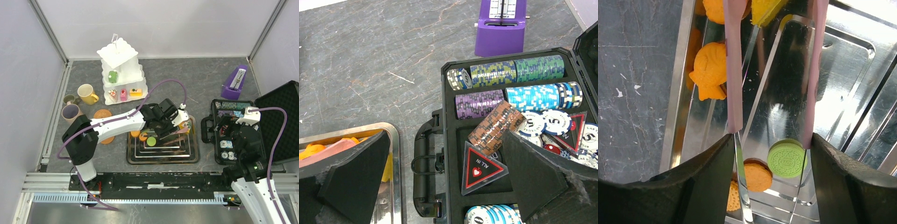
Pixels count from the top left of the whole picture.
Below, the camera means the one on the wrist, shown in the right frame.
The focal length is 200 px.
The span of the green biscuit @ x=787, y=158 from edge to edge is 4.2 centimeters.
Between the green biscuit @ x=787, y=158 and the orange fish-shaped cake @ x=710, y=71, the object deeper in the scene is the green biscuit.
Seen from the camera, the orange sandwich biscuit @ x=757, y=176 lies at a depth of 23.7 centimeters.
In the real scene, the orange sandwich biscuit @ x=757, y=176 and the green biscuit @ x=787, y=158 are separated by 4.5 centimeters, point to point.
